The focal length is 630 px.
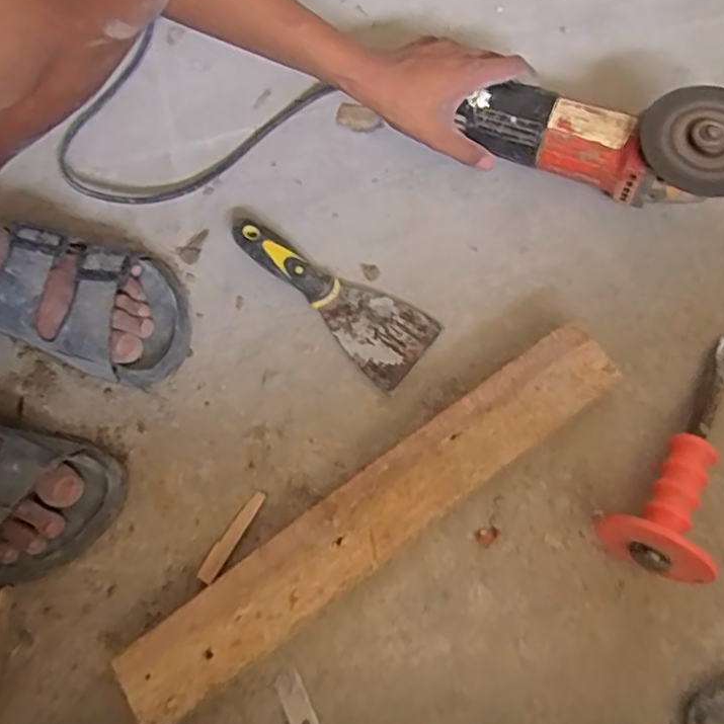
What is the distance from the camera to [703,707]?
1.384ft

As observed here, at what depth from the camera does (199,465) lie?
0.515 metres

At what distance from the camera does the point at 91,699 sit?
1.568 ft

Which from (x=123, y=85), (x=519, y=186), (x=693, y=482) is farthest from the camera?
(x=123, y=85)

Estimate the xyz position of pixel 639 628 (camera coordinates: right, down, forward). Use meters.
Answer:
(0.201, 0.191, 0.451)

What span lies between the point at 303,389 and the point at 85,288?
18.9cm

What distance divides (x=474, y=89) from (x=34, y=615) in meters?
0.529

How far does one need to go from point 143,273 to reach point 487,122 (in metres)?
0.316

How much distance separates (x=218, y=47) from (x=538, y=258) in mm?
375

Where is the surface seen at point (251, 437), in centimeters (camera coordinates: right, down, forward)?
(-8.7, 6.0, 51.7)

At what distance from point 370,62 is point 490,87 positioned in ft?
0.347

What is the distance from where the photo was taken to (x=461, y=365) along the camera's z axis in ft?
1.694

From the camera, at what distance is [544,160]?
0.521m

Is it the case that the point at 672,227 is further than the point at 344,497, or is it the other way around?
the point at 672,227

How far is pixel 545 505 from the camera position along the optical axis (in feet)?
1.581

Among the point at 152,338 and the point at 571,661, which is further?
the point at 152,338

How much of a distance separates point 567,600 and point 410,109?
0.396 meters

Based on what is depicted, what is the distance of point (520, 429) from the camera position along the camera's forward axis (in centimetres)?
45.9

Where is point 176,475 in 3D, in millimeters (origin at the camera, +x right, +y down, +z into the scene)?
(-145, 88, 515)

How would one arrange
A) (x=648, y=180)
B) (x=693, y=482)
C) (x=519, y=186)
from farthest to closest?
(x=519, y=186) > (x=648, y=180) > (x=693, y=482)

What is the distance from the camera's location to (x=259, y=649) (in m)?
0.438

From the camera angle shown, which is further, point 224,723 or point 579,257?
point 579,257

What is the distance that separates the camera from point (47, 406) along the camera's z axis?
54.1cm
